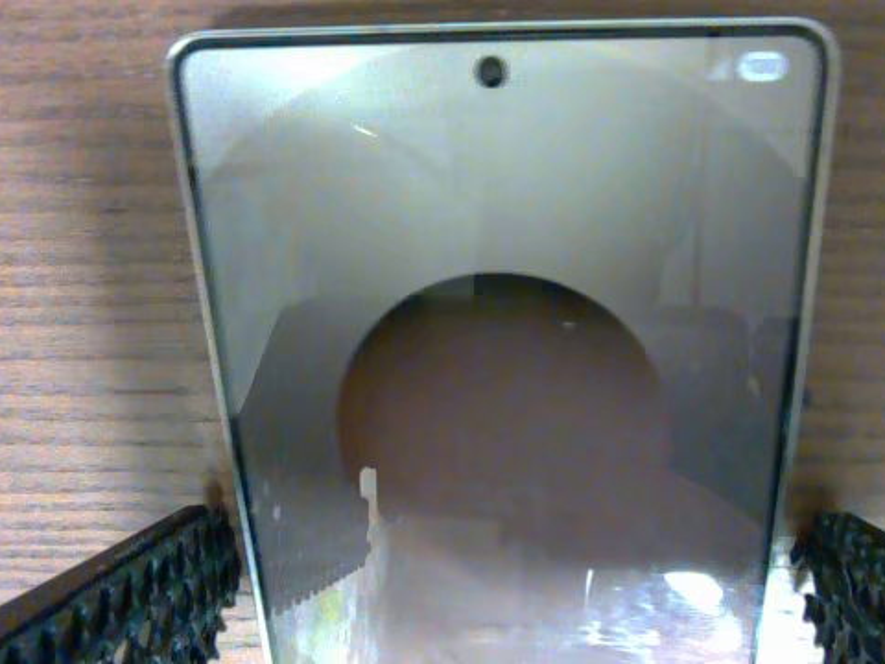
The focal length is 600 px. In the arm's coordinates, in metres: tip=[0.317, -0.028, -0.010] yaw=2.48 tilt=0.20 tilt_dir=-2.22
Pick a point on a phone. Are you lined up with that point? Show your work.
Phone: pixel (504, 201)
Where the gripper would land: (526, 545)
Gap right in the picture ≈ -0.003 m
Gap up in the picture ≈ 0.055 m
Picture right, in the arm's axes = (cos(yaw), sin(yaw)) = (cos(2.48), sin(2.48)) = (-0.789, 0.614)
Picture up, in the arm's axes = (-sin(yaw), cos(yaw)) = (-0.614, -0.789)
Move = gap right × picture right + gap up × picture up = -0.003 × (-0.789, 0.614) + 0.055 × (-0.614, -0.789) = (-0.031, -0.045) m
Target = tip + move = (0.317, -0.028) + (-0.031, -0.045) = (0.286, -0.073) m
Distance to move = √((-0.031)² + (-0.045)²) = 0.055 m
Lined up (within 0.02 m)? 0.055 ≥ 0.02, so no
